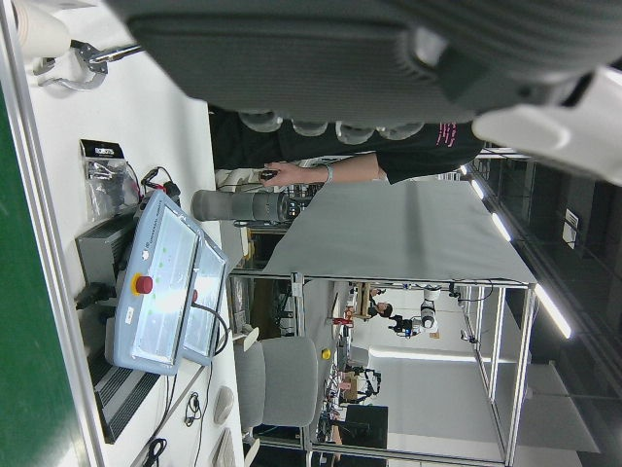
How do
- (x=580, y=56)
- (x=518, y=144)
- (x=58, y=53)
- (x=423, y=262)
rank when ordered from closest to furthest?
(x=580, y=56) < (x=518, y=144) < (x=58, y=53) < (x=423, y=262)

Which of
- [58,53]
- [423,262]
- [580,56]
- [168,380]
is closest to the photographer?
[580,56]

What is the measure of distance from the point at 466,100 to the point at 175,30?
5.6 centimetres

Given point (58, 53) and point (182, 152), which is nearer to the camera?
point (58, 53)

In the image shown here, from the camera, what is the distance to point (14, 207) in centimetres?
28.0

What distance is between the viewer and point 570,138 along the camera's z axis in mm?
91

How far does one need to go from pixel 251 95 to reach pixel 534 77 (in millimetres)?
56

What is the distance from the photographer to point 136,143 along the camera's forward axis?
865 millimetres

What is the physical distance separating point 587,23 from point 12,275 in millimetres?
305

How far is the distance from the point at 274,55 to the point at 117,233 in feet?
2.386

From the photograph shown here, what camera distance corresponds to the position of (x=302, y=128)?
7.79 inches

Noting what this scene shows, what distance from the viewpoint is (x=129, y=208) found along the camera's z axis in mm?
824

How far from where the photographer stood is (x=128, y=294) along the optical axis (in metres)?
0.703

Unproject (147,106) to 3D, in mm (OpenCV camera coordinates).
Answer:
(-331, -250, 900)

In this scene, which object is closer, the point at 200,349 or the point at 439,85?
the point at 439,85

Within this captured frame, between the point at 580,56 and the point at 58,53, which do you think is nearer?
the point at 580,56

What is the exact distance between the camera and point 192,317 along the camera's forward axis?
983 millimetres

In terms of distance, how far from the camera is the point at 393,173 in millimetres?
1368

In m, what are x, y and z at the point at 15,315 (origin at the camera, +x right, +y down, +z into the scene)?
(-0.177, 0.050, 0.267)

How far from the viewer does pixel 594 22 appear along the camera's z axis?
66mm

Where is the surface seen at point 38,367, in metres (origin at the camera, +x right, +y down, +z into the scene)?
(-0.172, 0.085, 0.282)

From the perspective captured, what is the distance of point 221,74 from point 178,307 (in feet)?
2.701

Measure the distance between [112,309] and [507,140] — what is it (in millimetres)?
771
